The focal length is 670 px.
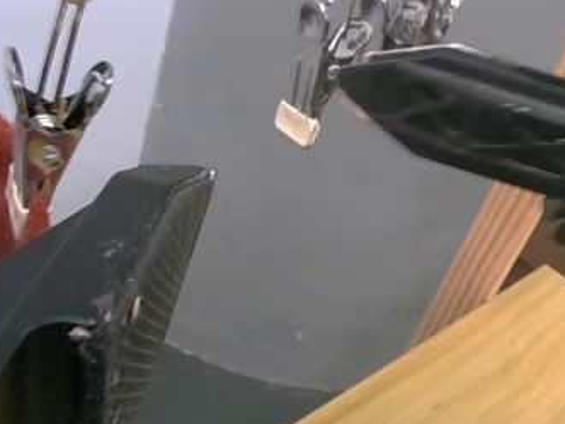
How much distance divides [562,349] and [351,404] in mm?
184

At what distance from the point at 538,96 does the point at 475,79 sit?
0.052 feet

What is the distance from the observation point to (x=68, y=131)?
0.453 feet

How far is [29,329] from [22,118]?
0.272 ft

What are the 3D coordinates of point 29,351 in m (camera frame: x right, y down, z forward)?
(-0.022, 0.012, 0.063)

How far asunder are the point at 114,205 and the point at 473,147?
0.350ft

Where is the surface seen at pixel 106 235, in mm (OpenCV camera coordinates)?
(-18, 3, 74)

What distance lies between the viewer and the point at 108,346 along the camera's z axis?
64 mm

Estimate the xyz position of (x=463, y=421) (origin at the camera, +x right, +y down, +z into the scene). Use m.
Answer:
(0.120, 0.140, 0.433)

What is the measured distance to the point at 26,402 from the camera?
6.4 centimetres

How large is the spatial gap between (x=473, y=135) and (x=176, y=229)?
101 millimetres

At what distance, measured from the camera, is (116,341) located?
0.212ft

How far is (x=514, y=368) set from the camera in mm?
479

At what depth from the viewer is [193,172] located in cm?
9.1

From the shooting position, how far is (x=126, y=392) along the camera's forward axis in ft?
0.24

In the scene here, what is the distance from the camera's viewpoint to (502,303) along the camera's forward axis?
21.57 inches

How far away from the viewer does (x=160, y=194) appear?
0.08 meters

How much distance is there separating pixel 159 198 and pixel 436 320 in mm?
569
